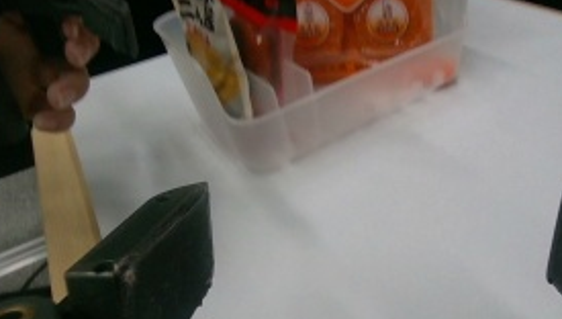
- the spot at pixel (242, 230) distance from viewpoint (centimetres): 30
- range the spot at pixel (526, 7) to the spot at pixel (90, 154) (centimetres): 49
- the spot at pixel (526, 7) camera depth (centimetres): 50
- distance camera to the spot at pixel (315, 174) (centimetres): 33
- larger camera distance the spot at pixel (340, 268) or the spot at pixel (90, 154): spot at pixel (90, 154)
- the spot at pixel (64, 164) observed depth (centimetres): 44
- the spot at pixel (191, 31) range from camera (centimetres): 35
